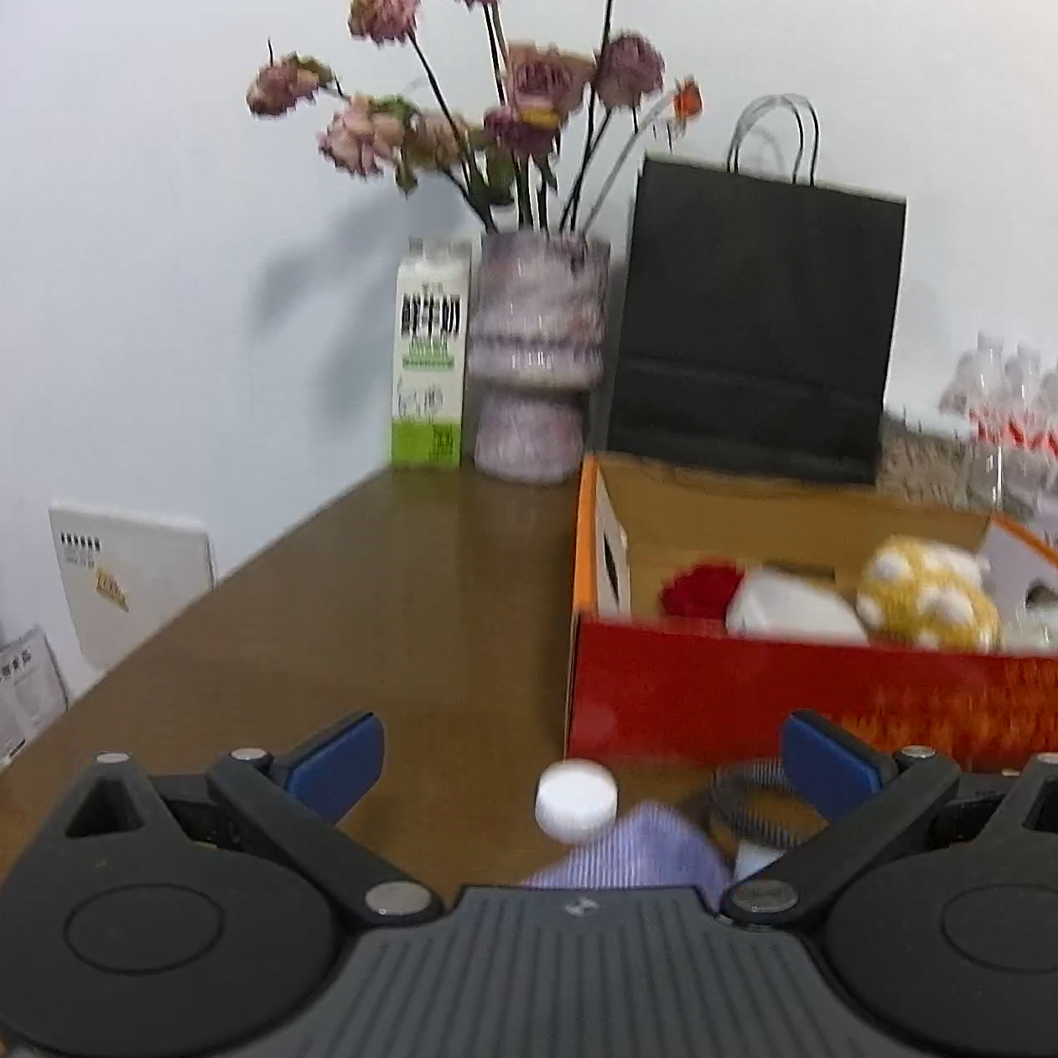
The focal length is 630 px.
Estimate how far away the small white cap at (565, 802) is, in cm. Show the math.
Actual size ~ 3.0 cm
Opposite edges: (534, 802), (618, 802)
Apparent size = 618 - 534 = 84 px
Distance = focal length * actual size / apparent size = 630 * 3.0 / 84 = 22.5 cm
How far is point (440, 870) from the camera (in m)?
0.192
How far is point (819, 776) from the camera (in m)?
0.120
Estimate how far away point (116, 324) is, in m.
0.708
